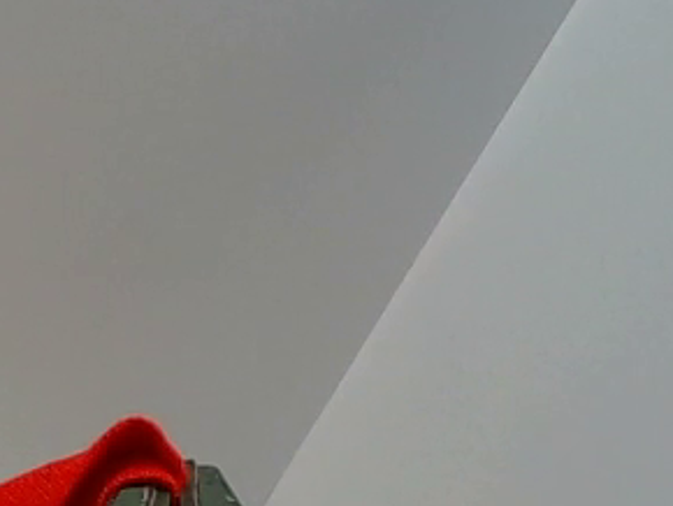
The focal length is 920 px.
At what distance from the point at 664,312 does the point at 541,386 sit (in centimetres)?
9.7

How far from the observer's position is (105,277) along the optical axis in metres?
0.760

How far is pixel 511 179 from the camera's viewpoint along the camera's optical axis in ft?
2.524

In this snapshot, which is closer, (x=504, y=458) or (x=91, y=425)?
(x=504, y=458)

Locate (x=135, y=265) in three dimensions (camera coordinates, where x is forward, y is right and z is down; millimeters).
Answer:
(763, -170, 10)

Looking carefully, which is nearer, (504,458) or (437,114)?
(504,458)

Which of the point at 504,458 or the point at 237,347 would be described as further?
the point at 237,347

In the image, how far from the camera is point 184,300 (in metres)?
0.786

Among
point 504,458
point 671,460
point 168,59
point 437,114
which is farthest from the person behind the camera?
point 437,114

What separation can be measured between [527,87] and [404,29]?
119mm

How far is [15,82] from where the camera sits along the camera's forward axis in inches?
26.85

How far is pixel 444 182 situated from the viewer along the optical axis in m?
0.803

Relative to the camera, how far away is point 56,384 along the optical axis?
0.787 m

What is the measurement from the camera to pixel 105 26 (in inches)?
27.04

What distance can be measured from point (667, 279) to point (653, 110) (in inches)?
5.22

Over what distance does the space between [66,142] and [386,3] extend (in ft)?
0.880

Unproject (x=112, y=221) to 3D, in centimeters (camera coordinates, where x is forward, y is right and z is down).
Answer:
(74.4, -18.5, -2.7)

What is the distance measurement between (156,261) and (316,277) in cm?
14.0

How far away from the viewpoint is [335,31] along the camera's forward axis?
734 millimetres

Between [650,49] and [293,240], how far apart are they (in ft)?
0.973

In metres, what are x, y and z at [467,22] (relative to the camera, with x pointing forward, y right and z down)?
(0.759, 0.097, -0.177)

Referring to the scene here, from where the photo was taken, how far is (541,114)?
0.773 m

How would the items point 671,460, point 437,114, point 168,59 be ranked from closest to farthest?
point 671,460 < point 168,59 < point 437,114
